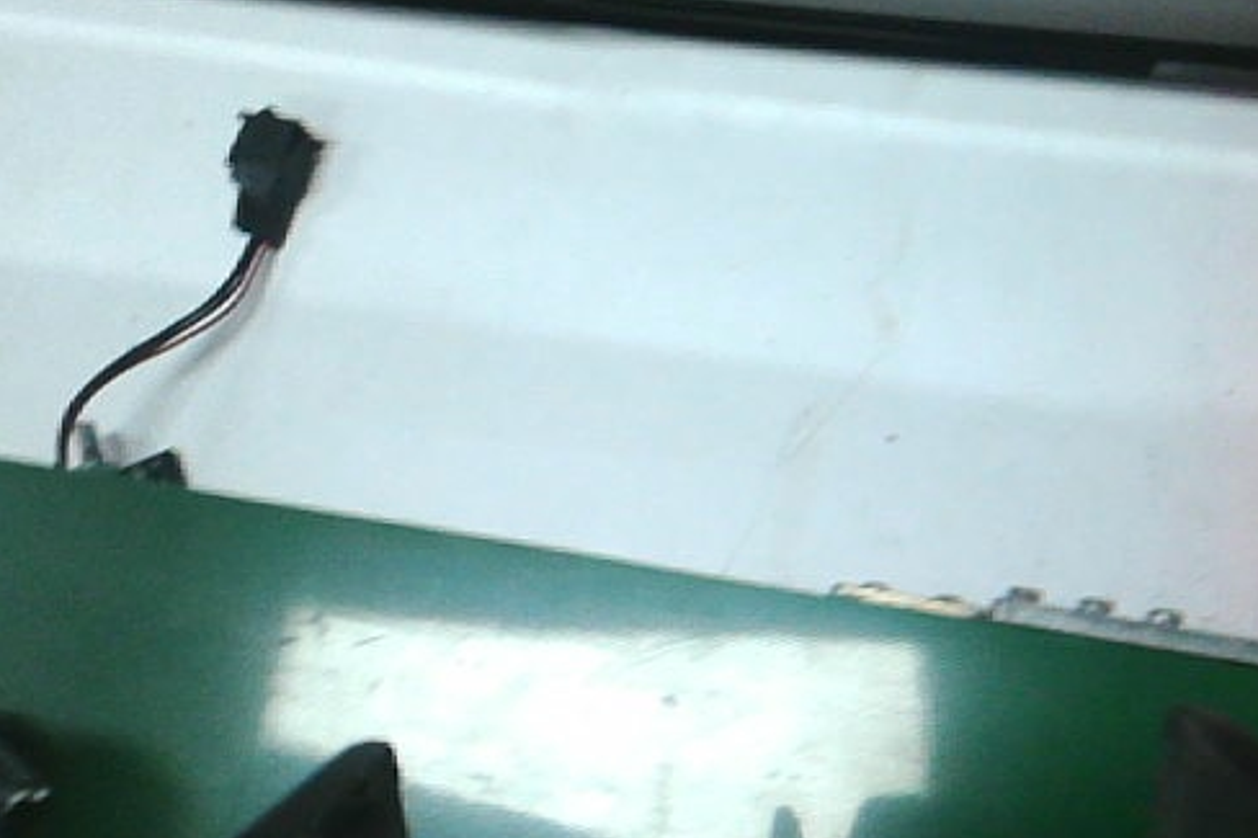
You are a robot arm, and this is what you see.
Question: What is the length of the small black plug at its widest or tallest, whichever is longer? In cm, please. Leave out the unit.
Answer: 3.5

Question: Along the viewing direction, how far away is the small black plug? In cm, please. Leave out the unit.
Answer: 37.5

